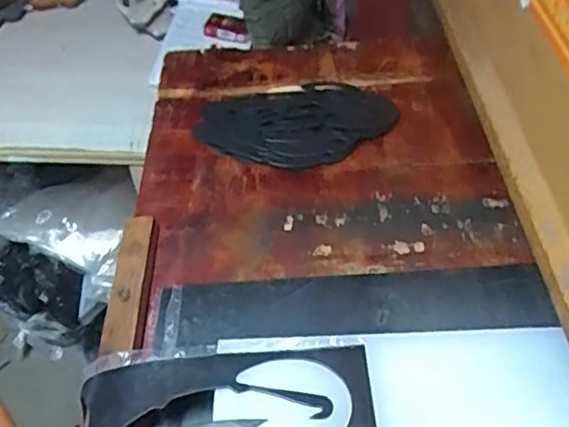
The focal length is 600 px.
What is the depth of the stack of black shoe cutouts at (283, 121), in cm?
80.8
